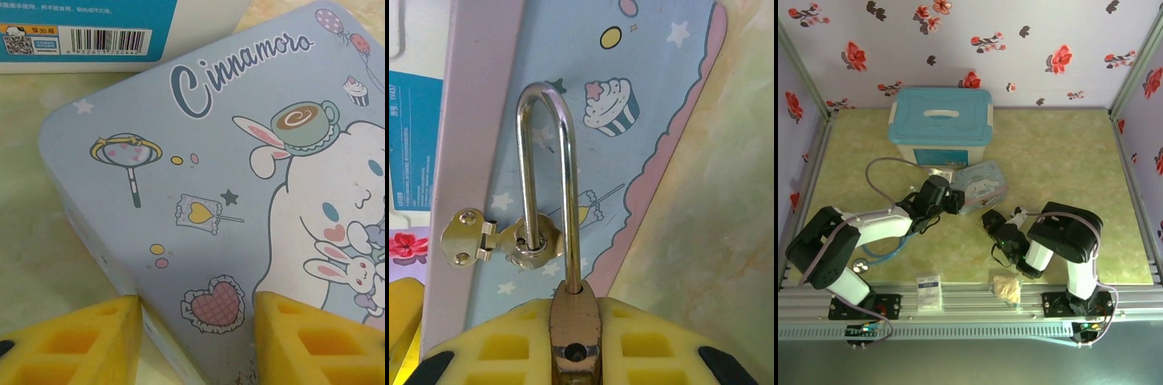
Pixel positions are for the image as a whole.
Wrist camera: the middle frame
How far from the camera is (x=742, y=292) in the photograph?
0.263 feet

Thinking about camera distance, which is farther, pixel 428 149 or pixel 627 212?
pixel 428 149

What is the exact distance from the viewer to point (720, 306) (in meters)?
0.086

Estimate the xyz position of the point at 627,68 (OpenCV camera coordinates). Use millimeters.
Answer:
(13, -36, 91)

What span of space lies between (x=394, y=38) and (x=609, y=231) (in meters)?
0.182

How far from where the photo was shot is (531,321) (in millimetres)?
77

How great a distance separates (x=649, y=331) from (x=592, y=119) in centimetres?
6.1

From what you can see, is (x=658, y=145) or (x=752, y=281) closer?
(x=752, y=281)

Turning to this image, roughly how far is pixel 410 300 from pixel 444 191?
8.0 cm

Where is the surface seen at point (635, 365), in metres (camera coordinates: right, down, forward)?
(0.010, 0.033, 0.059)

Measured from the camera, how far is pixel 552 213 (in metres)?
0.104

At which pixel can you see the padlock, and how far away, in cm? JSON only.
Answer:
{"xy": [573, 317], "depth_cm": 7.6}

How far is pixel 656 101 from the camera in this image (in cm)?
9.9

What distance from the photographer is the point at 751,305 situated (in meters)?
0.077

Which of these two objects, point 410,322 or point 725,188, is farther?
point 410,322

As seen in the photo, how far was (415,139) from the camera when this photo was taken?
0.846 feet

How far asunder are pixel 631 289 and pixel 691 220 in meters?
0.041

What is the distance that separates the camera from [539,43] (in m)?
0.082
